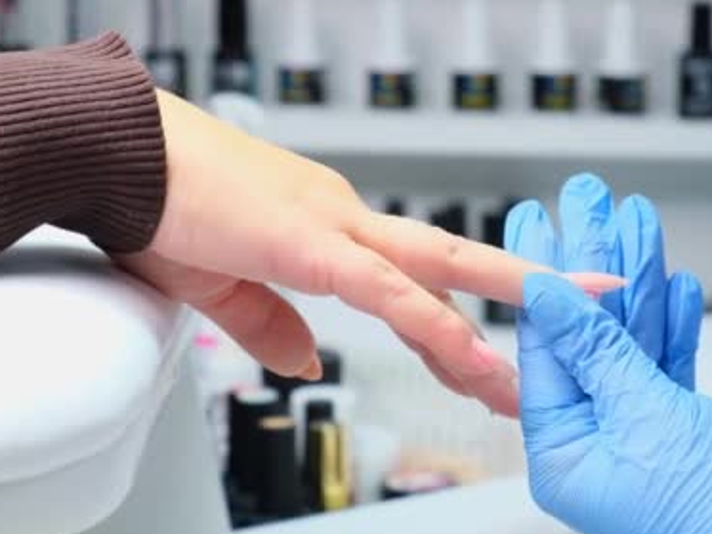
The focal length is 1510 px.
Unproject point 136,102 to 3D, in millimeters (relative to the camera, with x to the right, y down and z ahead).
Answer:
(-75, -56, 515)

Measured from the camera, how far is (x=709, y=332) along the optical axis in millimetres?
1178

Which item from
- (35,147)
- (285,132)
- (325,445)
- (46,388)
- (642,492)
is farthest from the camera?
(285,132)

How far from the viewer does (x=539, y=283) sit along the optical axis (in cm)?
58

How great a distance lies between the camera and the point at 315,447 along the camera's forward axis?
3.28 feet

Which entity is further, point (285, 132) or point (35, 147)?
point (285, 132)

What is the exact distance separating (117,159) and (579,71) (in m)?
1.11

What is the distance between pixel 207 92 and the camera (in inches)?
61.4

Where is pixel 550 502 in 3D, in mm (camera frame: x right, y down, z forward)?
(78, 94, 604)

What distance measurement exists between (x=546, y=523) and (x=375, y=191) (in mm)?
749

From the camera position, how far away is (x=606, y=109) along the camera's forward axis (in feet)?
4.99

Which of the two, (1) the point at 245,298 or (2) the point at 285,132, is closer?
(1) the point at 245,298

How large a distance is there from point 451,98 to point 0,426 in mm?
1192

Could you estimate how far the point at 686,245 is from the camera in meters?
1.62

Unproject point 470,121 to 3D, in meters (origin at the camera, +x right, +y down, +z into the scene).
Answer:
(0.11, -0.14, 1.48)

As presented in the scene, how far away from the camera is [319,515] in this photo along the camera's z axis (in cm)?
92

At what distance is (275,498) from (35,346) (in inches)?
22.9

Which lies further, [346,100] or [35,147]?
[346,100]

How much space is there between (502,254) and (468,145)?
0.89 m

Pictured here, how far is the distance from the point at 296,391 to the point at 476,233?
51 cm

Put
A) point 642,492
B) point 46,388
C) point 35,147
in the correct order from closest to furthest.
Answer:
point 46,388 → point 35,147 → point 642,492

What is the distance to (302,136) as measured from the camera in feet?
4.86

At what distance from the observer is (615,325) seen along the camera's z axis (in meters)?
0.59
